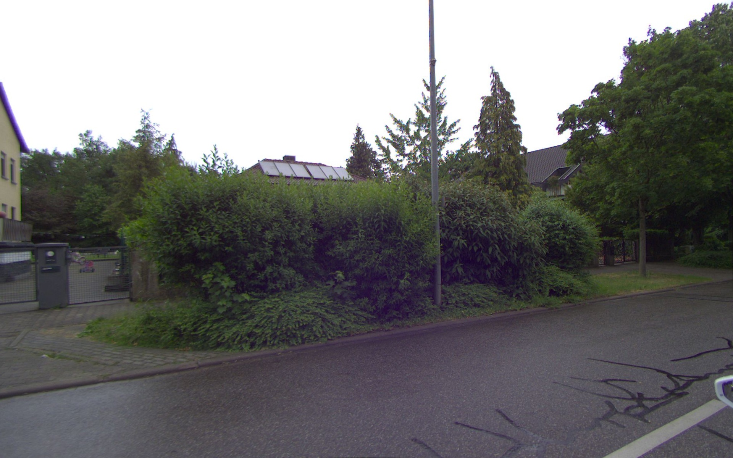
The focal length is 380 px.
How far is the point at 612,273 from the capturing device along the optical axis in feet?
49.2

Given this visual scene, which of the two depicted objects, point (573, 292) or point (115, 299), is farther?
point (573, 292)

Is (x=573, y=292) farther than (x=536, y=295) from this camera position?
Yes

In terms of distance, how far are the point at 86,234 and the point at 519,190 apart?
144 feet

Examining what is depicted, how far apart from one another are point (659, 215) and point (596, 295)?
19.6m

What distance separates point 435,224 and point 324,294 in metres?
2.73

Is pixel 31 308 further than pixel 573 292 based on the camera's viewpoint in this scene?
No

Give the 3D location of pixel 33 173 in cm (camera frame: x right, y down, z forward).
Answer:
(-4218, -709, 4724)

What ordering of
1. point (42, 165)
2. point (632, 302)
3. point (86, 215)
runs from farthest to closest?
point (42, 165) > point (86, 215) > point (632, 302)

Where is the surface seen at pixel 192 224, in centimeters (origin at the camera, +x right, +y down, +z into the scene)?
(-271, -11, 579)

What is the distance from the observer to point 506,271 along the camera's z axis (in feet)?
33.9

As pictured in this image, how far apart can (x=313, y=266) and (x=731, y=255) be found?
76.8 ft

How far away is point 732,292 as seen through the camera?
33.2 ft

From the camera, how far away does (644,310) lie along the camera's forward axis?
26.3ft

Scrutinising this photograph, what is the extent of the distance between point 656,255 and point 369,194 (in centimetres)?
2438

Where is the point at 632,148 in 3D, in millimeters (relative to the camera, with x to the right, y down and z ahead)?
(9791, -2982, 13964)

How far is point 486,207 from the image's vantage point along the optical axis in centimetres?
884

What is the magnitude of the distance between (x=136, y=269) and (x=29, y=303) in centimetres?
226

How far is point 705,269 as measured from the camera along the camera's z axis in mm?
17198

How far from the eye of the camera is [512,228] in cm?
955

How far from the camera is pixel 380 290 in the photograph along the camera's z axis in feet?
22.2

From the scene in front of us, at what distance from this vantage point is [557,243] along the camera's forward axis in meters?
10.3

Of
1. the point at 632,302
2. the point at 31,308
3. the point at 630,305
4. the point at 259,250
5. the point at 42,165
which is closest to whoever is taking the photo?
the point at 259,250
